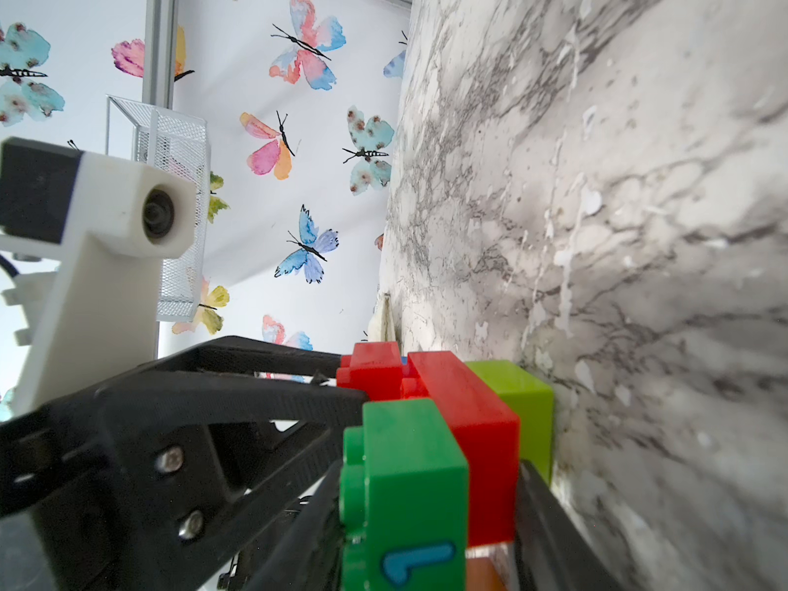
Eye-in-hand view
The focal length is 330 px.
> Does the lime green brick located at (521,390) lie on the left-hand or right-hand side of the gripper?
Right
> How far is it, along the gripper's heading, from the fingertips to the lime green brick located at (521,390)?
Roughly 0.6 inches
